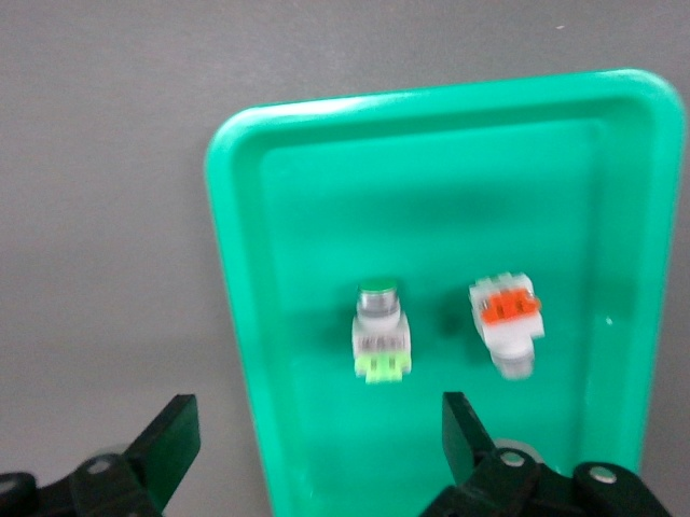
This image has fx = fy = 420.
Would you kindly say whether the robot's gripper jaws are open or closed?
They are open.
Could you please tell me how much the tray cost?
The photo doesn't show the tray's price, so I can't tell.
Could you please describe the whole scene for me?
A shiny green tray with rounded corners rests on a plain grey surface. Inside it are two small, mostly white parts, one with a light-green section and the other with an orange section. Black gripper jaws reach in from the bottom of the view.
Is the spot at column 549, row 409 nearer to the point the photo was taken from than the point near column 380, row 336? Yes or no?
No.
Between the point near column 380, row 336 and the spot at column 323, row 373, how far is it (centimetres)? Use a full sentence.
Between the spot at column 323, row 373 and the point near column 380, row 336, the distance is 6.4 cm.
